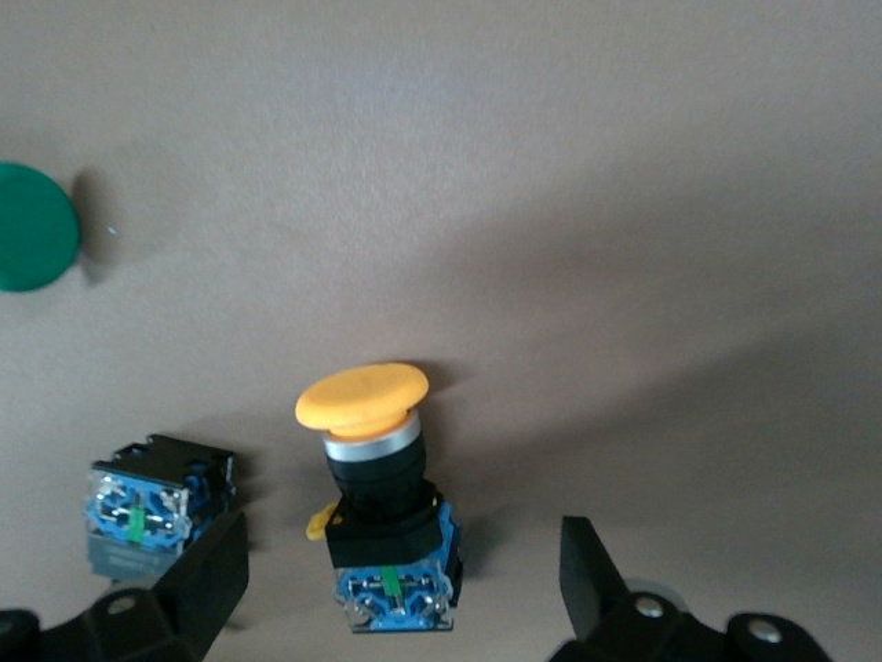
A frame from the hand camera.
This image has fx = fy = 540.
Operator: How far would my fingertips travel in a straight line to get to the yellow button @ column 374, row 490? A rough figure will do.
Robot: About 2 centimetres.
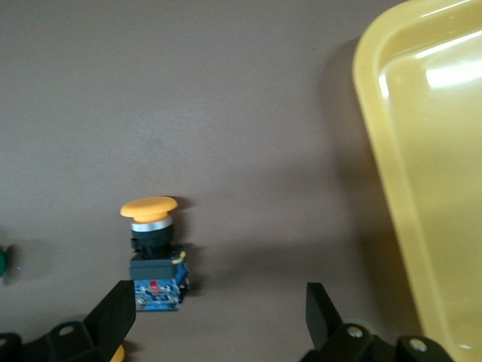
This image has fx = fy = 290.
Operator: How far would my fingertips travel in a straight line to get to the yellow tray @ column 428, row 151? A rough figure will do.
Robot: About 17 centimetres.
